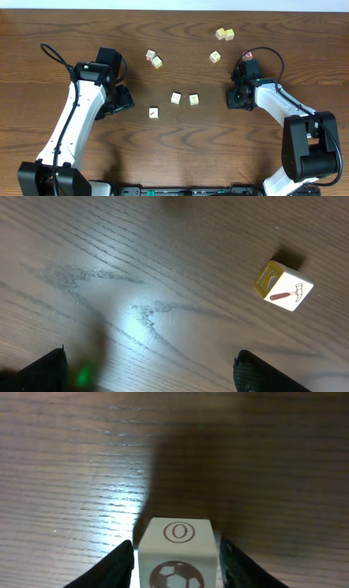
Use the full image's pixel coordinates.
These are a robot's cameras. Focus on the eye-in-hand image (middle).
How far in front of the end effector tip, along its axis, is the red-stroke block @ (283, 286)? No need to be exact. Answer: 10 centimeters.
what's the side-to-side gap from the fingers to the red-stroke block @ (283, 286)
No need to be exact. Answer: Right by 11 centimeters.
